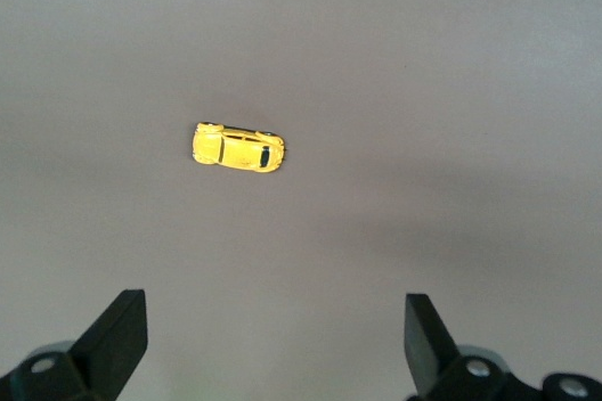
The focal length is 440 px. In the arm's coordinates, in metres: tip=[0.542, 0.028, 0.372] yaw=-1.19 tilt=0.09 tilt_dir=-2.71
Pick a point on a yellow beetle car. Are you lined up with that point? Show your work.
Yellow beetle car: pixel (228, 146)
Where the gripper would land: (294, 129)
Gap right in the picture ≈ -0.074 m
Gap up in the picture ≈ -0.011 m
Picture right, in the arm's axes = (cos(yaw), sin(yaw)) = (cos(-1.19), sin(-1.19)) = (0.372, -0.928)
Picture up, in the arm's axes = (-sin(yaw), cos(yaw)) = (0.928, 0.372)
Move = gap right × picture right + gap up × picture up = -0.074 × (0.372, -0.928) + (-0.011) × (0.928, 0.372) = (-0.038, 0.065) m
Target = tip + move = (0.542, 0.028) + (-0.038, 0.065) = (0.504, 0.093) m
Length of the move = √((-0.038)² + 0.065²) = 0.075 m
Lined up (within 0.02 m)? 0.075 ≥ 0.02, so no
